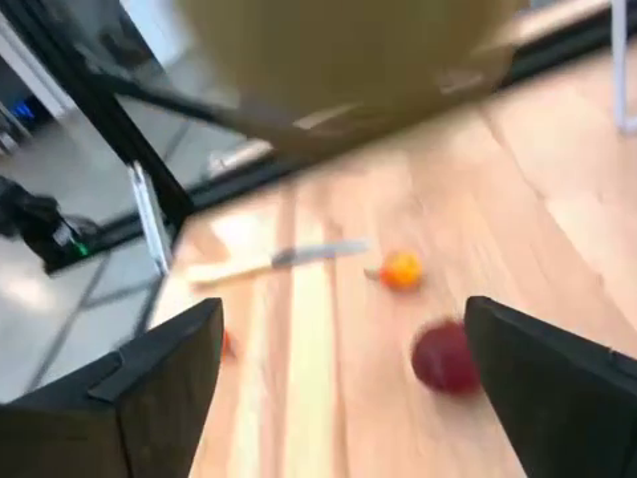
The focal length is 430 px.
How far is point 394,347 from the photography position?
32.0 centimetres

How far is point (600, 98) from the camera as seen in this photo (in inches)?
16.94

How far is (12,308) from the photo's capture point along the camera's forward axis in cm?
268.3

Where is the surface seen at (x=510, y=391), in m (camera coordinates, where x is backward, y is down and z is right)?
(-0.088, 0.031, 0.039)

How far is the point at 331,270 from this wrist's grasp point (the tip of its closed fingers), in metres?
0.306

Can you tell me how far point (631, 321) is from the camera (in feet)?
0.862

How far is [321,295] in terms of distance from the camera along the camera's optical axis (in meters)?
0.394

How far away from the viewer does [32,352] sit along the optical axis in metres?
2.178

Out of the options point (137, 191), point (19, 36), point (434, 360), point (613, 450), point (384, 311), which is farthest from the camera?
point (137, 191)

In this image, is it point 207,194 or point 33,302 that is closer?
point 207,194

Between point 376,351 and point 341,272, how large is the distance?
0.099 metres

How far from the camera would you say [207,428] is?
13.25 inches

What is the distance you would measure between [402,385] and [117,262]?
8.490 ft

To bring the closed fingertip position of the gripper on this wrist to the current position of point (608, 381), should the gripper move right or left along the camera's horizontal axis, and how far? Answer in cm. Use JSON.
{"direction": "right", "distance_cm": 3.7}

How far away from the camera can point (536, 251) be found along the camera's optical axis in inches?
12.99

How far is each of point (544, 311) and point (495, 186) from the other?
14.8 cm

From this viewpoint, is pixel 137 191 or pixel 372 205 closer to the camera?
pixel 372 205

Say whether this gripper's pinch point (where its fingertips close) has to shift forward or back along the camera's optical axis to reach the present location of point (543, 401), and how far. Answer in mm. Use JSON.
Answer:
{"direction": "back", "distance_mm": 31}

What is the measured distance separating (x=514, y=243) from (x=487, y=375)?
275 millimetres

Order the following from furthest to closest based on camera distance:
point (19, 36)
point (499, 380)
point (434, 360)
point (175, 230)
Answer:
point (175, 230) → point (19, 36) → point (434, 360) → point (499, 380)

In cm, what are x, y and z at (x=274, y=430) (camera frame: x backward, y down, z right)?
(-31.1, 14.1, -3.3)

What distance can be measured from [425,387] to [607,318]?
120 millimetres

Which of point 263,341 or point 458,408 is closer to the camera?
point 458,408

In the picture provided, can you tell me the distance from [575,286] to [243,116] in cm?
40.5

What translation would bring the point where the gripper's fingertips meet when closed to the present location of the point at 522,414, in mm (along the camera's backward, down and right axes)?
(25, 15, 34)

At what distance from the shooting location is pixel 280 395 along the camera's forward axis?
0.332 meters

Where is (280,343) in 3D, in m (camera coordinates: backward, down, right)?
(-0.372, 0.091, -0.034)
